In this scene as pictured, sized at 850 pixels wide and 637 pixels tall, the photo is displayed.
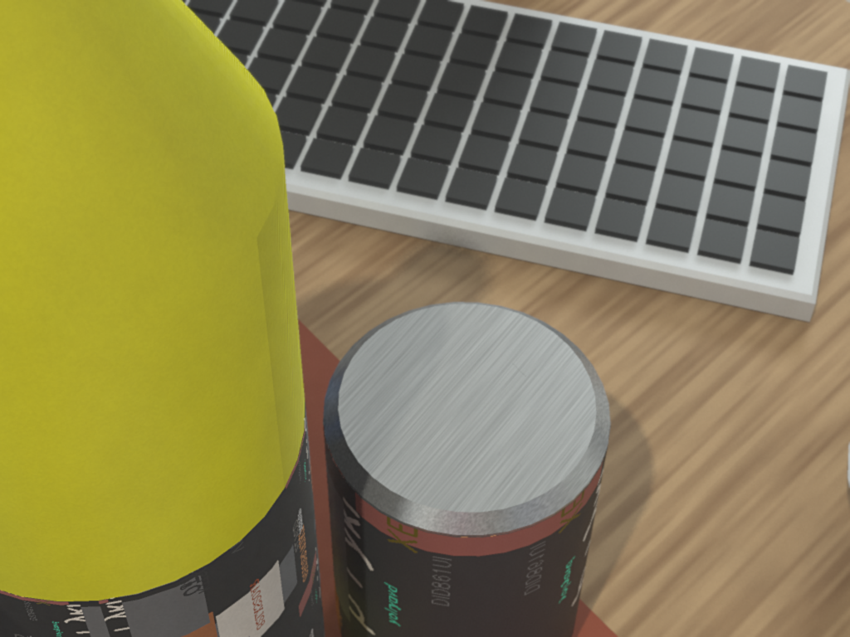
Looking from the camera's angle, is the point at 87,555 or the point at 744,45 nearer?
the point at 87,555

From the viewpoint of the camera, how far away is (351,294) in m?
0.552

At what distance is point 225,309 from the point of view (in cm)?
25.5

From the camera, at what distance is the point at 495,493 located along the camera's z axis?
36.7cm

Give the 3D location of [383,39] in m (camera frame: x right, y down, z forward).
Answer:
(-0.017, -0.115, 0.617)

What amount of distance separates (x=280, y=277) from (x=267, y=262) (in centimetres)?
1.0

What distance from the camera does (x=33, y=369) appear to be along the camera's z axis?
0.786 feet

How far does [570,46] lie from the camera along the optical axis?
61.6 cm

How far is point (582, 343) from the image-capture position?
53.9 cm

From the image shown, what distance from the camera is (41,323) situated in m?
0.236

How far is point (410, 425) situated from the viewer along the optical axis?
380mm

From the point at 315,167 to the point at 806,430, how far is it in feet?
0.670

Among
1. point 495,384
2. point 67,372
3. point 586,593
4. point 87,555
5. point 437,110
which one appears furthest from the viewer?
point 437,110

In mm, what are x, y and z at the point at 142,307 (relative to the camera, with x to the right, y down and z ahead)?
(-45, -2, 241)

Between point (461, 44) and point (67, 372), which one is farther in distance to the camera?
point (461, 44)

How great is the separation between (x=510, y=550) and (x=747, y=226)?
8.96 inches

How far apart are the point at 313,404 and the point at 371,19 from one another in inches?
7.38
